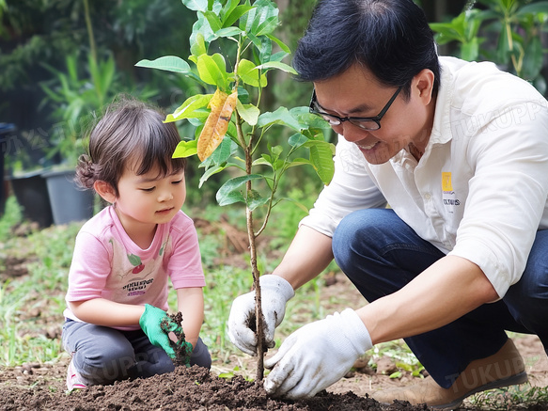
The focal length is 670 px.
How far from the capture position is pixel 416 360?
2661mm

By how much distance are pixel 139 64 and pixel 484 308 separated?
125 cm

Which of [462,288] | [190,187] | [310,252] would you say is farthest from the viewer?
[190,187]

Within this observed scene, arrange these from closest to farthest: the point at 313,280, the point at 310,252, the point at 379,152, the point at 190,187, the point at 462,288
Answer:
the point at 462,288 → the point at 379,152 → the point at 310,252 → the point at 313,280 → the point at 190,187

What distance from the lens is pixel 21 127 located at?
7256 mm

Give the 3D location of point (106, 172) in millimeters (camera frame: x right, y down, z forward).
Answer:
(-503, -99, 2020)

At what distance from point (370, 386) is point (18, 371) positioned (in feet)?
4.19

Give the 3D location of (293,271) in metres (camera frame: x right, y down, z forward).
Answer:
(0.06, 0.21, 2.10)

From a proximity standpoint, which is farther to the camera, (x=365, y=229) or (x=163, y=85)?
(x=163, y=85)

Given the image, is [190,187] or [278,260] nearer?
[278,260]

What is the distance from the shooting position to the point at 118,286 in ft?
7.03

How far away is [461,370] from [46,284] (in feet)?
8.01

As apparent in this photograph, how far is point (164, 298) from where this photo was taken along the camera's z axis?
90.2 inches

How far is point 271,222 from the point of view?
16.5 ft

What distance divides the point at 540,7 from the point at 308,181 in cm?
212

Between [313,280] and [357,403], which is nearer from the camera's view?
[357,403]

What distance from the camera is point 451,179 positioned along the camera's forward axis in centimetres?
188

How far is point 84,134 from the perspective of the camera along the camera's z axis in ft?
7.62

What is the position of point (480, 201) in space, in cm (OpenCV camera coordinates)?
(49, -1, 159)

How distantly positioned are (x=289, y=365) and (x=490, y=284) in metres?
0.50

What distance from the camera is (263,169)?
588 cm

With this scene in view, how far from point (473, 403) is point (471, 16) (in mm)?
3186

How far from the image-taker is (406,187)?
204 centimetres
